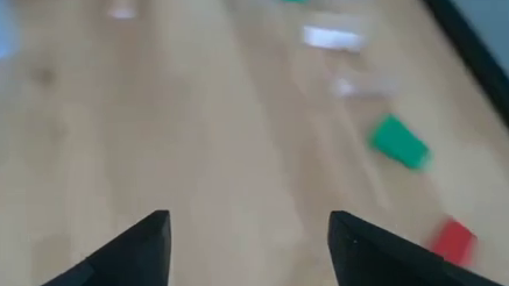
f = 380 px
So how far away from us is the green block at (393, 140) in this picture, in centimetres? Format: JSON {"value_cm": 39.4}
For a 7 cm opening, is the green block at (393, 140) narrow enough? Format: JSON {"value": true}
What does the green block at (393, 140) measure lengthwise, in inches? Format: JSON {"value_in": 2.5}
